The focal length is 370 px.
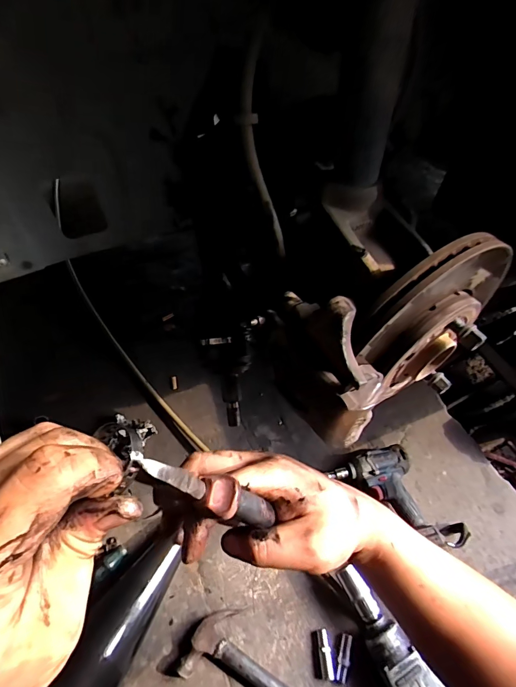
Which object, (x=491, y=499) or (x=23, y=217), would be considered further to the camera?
(x=491, y=499)

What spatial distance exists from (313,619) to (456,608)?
17.43 inches

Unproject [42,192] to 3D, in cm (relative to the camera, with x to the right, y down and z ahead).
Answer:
(-23.7, -16.7, 41.1)

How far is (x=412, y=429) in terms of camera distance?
897 mm

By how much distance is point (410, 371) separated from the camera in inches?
15.81

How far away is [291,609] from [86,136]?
0.771 metres

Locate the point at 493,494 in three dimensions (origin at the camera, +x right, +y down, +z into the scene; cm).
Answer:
(53.2, 34.2, 84.2)

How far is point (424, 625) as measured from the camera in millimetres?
312

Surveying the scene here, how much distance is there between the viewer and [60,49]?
0.327 meters

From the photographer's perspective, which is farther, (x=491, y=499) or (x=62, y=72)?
(x=491, y=499)

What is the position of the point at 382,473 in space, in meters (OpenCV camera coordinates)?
(0.256, 0.265, 0.762)

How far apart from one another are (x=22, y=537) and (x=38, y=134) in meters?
0.387

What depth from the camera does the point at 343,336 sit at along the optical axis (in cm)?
31.0

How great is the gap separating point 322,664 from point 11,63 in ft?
2.880

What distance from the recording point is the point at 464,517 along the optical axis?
79.8 cm

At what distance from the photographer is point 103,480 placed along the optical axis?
0.530ft

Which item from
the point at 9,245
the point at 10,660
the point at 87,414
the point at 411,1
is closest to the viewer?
the point at 10,660

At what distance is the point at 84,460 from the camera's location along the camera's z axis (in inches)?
5.99

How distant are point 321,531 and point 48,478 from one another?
19.4 cm

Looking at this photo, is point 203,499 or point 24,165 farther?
point 24,165

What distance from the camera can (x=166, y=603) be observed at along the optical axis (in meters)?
0.641

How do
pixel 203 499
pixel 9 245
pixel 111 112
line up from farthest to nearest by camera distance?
pixel 9 245
pixel 111 112
pixel 203 499

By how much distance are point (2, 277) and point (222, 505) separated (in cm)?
40.0
